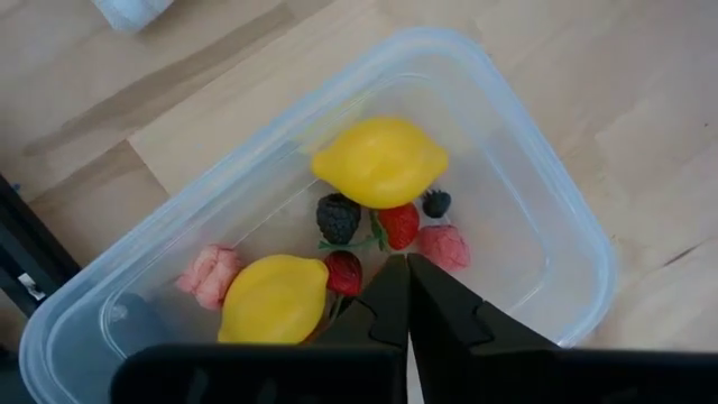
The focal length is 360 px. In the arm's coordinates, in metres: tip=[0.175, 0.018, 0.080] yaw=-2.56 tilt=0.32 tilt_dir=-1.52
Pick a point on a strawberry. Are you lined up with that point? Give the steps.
Strawberry: at (342, 263)
Where the gripper would land: (357, 232)
Offset right in the picture ≈ -0.008 m
Offset up in the picture ≈ -0.015 m
Picture right, in the arm's axes = (cos(yaw), sin(yaw)) = (cos(-2.56), sin(-2.56)) = (-0.836, -0.549)
Picture up, in the arm's axes = (-sin(yaw), cos(yaw)) = (0.549, -0.836)
Move = offset right × picture right + offset up × picture up = -0.008 × (-0.836, -0.549) + (-0.015) × (0.549, -0.836) = (-0.002, 0.017) m
New position = tip + move = (0.175, 0.018) + (-0.002, 0.017) = (0.173, 0.035) m
Distance to move = √((-0.002)² + 0.017²) = 0.017 m
Lined up (within 0.02 m)? 0.017 < 0.02, so yes
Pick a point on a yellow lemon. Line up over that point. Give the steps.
Yellow lemon: at (383, 162)
Where the gripper would land: (357, 232)
Offset right in the picture ≈ 0.009 m
Offset up in the picture ≈ 0.035 m
Picture right, in the arm's axes = (cos(yaw), sin(yaw)) = (cos(-2.56), sin(-2.56)) = (-0.836, -0.549)
Picture up, in the arm's axes = (-sin(yaw), cos(yaw)) = (0.549, -0.836)
Move = offset right × picture right + offset up × picture up = 0.009 × (-0.836, -0.549) + 0.035 × (0.549, -0.836) = (0.012, -0.034) m
New position = tip + move = (0.175, 0.018) + (0.012, -0.034) = (0.187, -0.016) m
Distance to move = √(0.012² + (-0.034)²) = 0.036 m
Lined up before moving (within 0.02 m)? 0.036 ≥ 0.02, so no
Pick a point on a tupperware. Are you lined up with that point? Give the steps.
Tupperware: at (427, 79)
Where the gripper would land: (357, 232)
Offset right in the picture ≈ 0.042 m
Offset up in the picture ≈ 0.082 m
Picture right, in the arm's axes = (cos(yaw), sin(yaw)) = (cos(-2.56), sin(-2.56)) = (-0.836, -0.549)
Picture up, in the arm's axes = (-sin(yaw), cos(yaw)) = (0.549, -0.836)
Move = offset right × picture right + offset up × picture up = 0.042 × (-0.836, -0.549) + 0.082 × (0.549, -0.836) = (0.010, -0.092) m
New position = tip + move = (0.175, 0.018) + (0.010, -0.092) = (0.185, -0.074) m
Distance to move = √(0.010² + (-0.092)²) = 0.093 m
Lined up (within 0.02 m)? 0.093 ≥ 0.02, so no
